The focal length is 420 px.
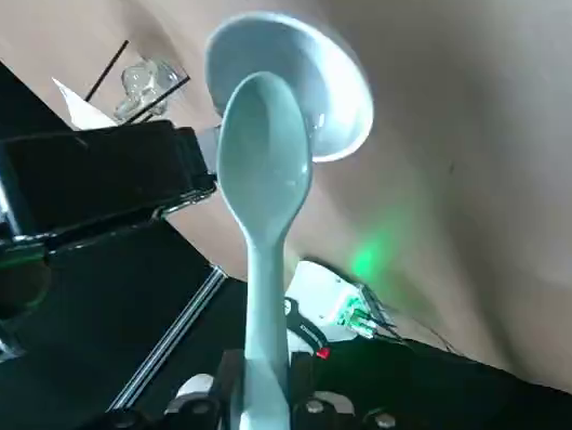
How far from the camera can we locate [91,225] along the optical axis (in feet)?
0.666

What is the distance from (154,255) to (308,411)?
1328 mm

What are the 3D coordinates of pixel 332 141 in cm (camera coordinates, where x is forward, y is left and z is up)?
(23.0, -2.5, 4.0)

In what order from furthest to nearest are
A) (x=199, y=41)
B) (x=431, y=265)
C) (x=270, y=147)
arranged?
(x=431, y=265) > (x=199, y=41) > (x=270, y=147)

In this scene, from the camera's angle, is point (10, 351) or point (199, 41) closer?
point (10, 351)

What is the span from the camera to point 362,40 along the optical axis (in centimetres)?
36.8

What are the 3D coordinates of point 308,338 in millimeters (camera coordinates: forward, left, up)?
(787, -43, -234)

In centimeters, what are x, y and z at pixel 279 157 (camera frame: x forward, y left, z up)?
(17.5, 0.3, 2.4)

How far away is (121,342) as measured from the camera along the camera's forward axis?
129.0 cm

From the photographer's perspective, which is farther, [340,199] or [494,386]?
[494,386]

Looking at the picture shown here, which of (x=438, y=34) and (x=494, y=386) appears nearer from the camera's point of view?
(x=438, y=34)

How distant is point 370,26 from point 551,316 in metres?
0.425

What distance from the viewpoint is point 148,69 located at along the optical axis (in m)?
0.572

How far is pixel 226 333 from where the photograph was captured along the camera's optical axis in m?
1.360

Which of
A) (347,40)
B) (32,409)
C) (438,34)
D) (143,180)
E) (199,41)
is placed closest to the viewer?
(143,180)

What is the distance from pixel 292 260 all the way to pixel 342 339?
199 millimetres

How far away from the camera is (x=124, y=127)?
0.701 ft

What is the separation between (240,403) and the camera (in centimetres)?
13.2

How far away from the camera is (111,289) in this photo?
1293mm

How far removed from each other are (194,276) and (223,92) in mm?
1221

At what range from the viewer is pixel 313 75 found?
0.721ft

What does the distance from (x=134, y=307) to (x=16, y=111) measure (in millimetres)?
646

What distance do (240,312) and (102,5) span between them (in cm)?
102.1
